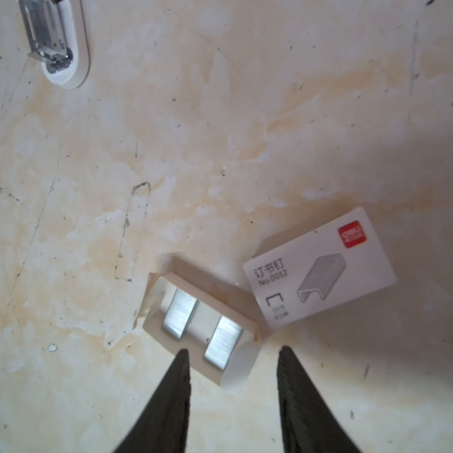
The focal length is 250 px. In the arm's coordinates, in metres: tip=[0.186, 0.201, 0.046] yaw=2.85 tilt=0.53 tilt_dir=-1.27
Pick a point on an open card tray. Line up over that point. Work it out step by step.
Open card tray: pixel (239, 371)
Where the gripper would land: (246, 334)
Offset right in the picture ≈ -0.003 m
Offset up in the picture ≈ -0.014 m
Picture right, in the arm's axes = (cos(yaw), sin(yaw)) = (cos(2.85), sin(2.85)) = (-0.958, 0.287)
Picture up, in the arm's axes = (-sin(yaw), cos(yaw)) = (-0.287, -0.958)
Move = offset right * picture right + offset up * picture up = -0.003 * (-0.958, 0.287) + (-0.014) * (-0.287, -0.958) = (0.007, 0.013) m
Target = tip + move = (0.186, 0.201) + (0.007, 0.013) = (0.193, 0.214) m
Length of the move = sqrt(0.007^2 + 0.013^2) = 0.015 m
Already lined up (within 0.02 m)? 0.015 < 0.02, so yes
